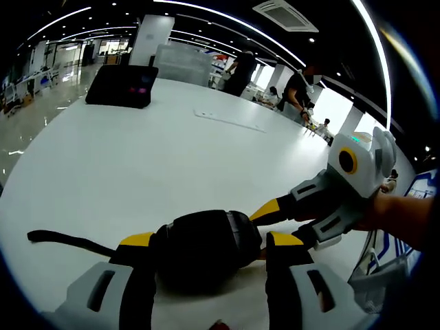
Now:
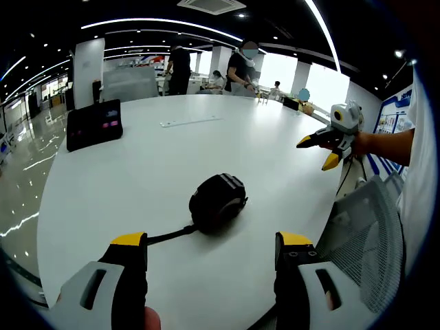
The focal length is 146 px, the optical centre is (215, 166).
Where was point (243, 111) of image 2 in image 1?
[289, 134]
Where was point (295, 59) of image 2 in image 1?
[351, 103]
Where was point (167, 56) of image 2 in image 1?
[231, 57]
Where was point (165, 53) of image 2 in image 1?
[229, 54]
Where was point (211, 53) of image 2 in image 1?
[273, 69]
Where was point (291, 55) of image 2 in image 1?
[348, 97]
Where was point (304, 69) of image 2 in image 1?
[356, 116]
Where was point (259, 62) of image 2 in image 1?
[316, 93]
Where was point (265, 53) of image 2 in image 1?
[323, 87]
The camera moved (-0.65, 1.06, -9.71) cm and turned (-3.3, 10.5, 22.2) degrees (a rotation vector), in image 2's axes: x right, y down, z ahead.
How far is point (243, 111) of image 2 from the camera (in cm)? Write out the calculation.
Same point in image 1: (289, 134)
Lens distortion: too large to triangulate
Depth: about 90.0 cm
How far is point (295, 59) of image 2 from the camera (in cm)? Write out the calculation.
Same point in image 1: (351, 103)
Lens distortion: too large to triangulate
Depth: about 383.9 cm
